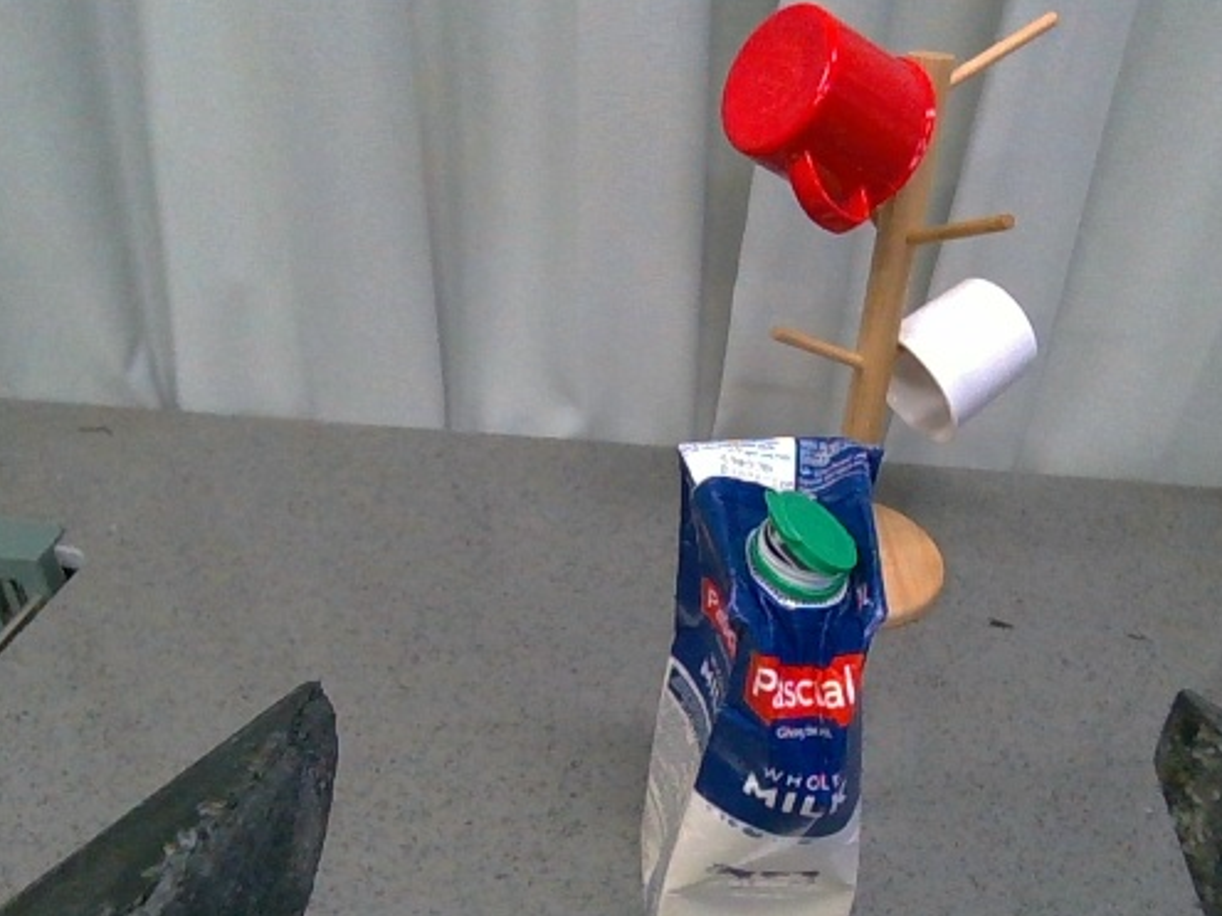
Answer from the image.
To grasp the red cup at pixel 823,107, the gripper must open about 9.3 cm.
